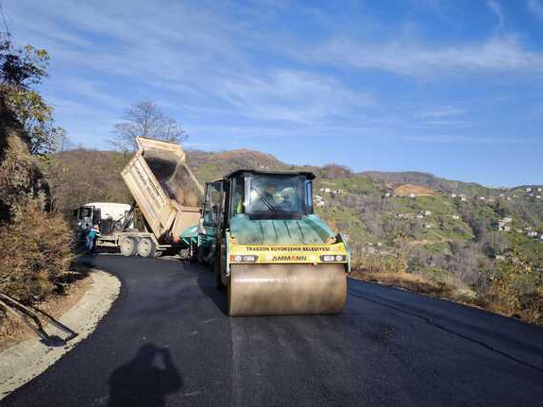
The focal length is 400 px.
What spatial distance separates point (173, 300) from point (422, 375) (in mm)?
4748

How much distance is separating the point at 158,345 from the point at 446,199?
68.5 m

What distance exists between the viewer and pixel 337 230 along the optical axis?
7.50 metres

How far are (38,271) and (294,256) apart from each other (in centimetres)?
402

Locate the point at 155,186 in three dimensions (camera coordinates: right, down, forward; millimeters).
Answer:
(-4093, -597, 14131)

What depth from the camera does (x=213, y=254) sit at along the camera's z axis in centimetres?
1036

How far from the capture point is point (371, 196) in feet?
202

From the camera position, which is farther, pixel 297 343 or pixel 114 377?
pixel 297 343

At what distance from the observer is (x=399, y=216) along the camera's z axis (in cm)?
4958

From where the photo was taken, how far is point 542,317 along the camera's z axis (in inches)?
302

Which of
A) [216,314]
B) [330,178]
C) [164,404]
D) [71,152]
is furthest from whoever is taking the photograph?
[330,178]

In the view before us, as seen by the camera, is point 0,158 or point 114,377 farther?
point 0,158

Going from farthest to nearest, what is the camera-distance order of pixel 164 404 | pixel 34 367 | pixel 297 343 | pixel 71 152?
pixel 71 152
pixel 297 343
pixel 34 367
pixel 164 404

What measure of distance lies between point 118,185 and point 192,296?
2733 centimetres

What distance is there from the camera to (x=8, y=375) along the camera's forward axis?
3.92 metres

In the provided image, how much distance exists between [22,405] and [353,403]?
2758 mm

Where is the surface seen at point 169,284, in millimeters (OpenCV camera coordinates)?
(-2336, 1862, 9181)

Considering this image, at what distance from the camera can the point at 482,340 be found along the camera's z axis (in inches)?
219

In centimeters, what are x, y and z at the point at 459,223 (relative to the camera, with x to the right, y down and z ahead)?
(2416, 256, 5112)

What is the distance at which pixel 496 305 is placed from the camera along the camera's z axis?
8.51 meters

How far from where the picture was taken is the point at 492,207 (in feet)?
198

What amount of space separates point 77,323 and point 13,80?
26.4ft
